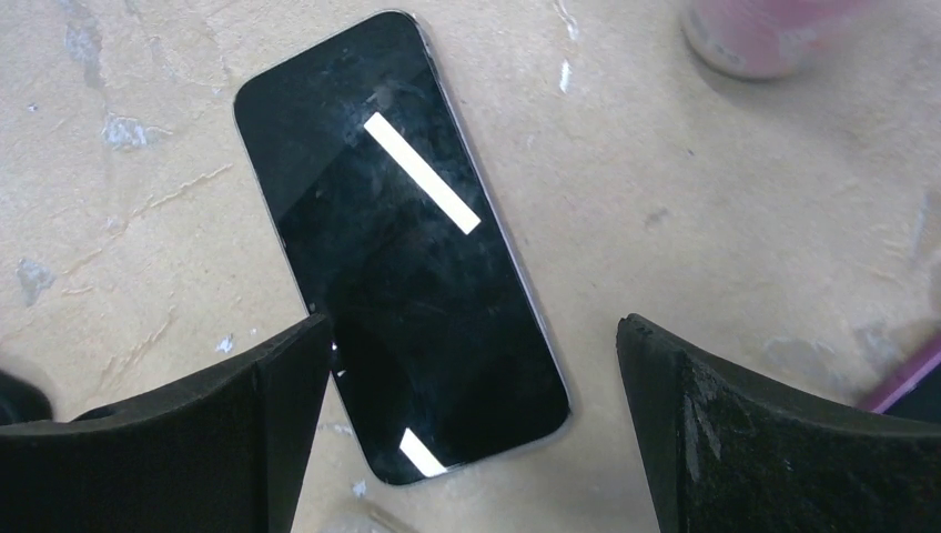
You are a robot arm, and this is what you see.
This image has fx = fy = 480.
To end up at the small pink bottle at pixel x=756, y=38, should the phone at pixel x=403, y=263 be nudged left or right?
Answer: right
quick one: in the image, would the phone at pixel x=403, y=263 go down or up to get to the small pink bottle at pixel x=756, y=38?
Answer: up
Does the phone at pixel x=403, y=263 measure over 0.048 m across? Answer yes or no.
Answer: Yes.
